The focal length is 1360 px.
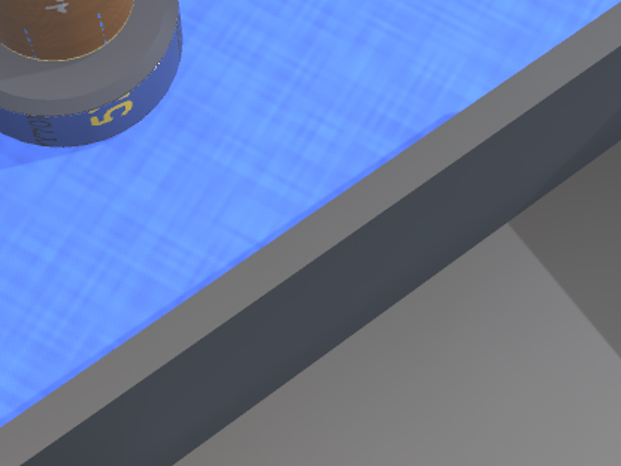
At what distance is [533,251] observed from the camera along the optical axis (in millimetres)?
482

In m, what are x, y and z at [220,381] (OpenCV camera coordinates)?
(-0.026, 0.043, 0.399)

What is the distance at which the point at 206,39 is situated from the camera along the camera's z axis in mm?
510

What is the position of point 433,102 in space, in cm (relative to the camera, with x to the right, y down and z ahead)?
(4.6, -4.9, 50.4)

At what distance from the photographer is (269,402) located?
46.1cm

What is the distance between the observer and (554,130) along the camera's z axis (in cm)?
41.3

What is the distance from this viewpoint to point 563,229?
1.591 feet

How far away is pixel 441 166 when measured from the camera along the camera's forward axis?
1.197 ft

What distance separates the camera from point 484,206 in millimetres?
438

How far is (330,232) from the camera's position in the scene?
1.173 ft

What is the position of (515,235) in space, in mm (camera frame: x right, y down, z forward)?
(73, 1, 484)

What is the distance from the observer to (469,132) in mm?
369
